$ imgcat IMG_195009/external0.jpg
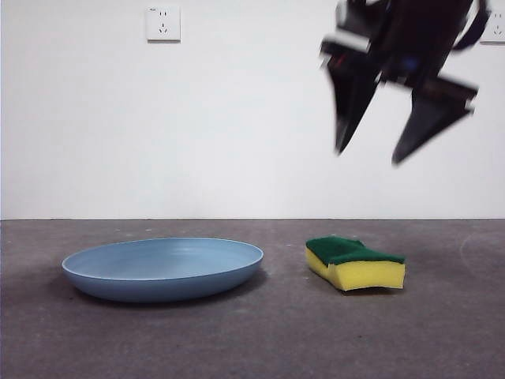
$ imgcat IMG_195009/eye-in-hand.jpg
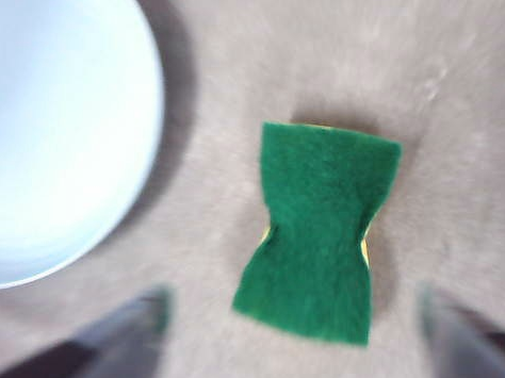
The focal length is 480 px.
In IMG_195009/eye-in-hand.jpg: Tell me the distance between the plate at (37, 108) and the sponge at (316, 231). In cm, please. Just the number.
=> 18.3
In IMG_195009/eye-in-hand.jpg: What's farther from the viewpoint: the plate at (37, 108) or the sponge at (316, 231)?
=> plate
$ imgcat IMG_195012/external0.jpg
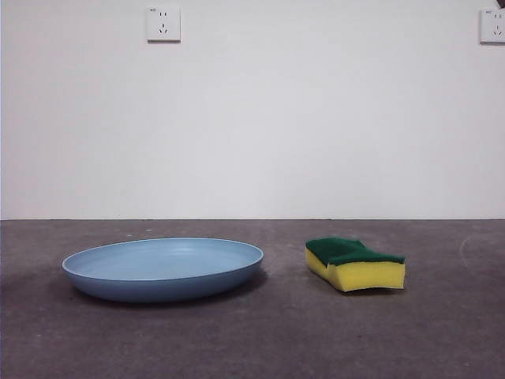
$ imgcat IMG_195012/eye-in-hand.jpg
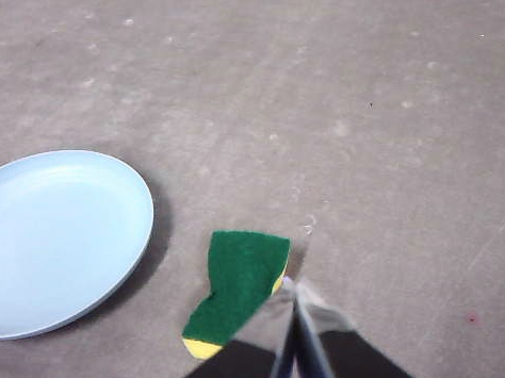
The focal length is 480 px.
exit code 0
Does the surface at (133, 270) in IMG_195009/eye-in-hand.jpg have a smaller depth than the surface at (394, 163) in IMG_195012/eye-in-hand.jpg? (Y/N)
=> Y.
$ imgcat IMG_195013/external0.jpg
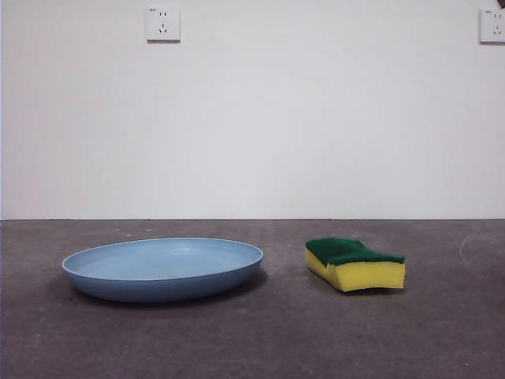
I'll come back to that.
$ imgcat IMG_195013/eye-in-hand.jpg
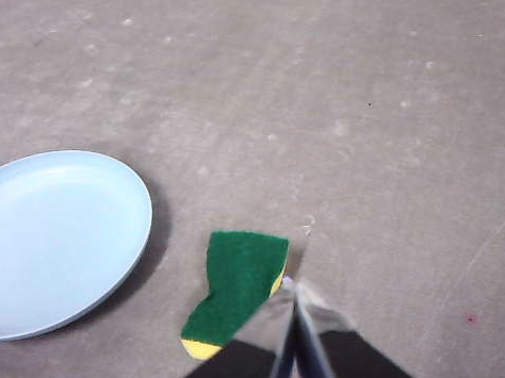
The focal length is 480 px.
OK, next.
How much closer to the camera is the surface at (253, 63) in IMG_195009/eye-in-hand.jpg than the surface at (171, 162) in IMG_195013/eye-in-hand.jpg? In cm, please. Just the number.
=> 24.2
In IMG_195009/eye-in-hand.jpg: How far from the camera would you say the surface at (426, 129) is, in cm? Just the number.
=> 24.8
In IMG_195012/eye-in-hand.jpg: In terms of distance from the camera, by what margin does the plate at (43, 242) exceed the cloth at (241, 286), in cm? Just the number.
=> 8.6
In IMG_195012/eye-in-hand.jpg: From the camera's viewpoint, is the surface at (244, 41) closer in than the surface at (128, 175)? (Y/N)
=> N.
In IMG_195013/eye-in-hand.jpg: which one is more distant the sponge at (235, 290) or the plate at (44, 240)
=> plate
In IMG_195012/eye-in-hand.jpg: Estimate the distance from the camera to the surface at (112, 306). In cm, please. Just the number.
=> 41.0
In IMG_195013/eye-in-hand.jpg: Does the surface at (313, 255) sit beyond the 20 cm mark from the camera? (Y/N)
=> Y.
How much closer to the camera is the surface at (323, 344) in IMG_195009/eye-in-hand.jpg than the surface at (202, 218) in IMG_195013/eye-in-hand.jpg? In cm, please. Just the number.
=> 21.0
